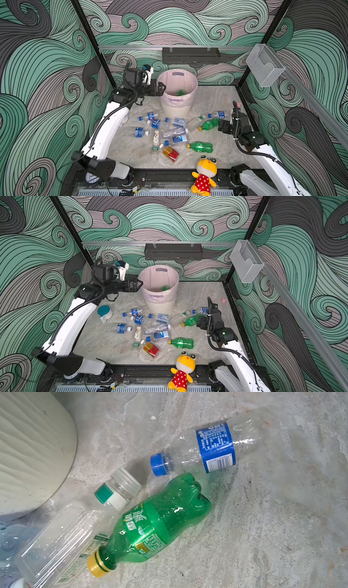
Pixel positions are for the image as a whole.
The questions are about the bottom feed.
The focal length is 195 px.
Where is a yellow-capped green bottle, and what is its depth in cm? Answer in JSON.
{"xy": [157, 524], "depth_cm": 21.9}
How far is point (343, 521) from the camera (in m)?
0.250
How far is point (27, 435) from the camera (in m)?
0.243
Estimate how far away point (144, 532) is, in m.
0.218
